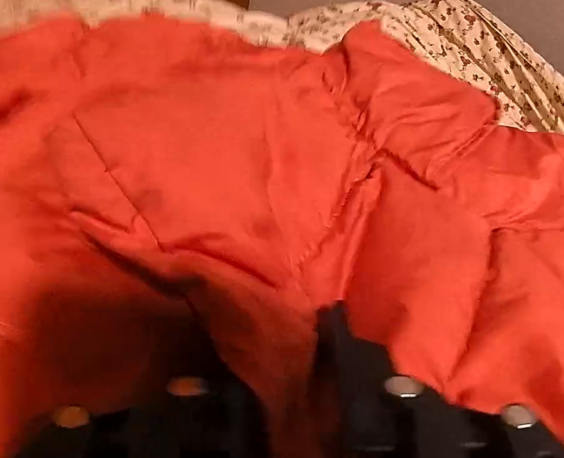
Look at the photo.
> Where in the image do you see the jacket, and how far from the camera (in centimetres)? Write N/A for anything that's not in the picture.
(x=226, y=151), 17 cm
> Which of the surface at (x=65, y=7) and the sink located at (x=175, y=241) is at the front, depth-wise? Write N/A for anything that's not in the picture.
N/A
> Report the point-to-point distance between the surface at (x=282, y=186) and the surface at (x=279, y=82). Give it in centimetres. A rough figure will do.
A string stretched from the surface at (x=282, y=186) to the surface at (x=279, y=82) would measure 9 cm.
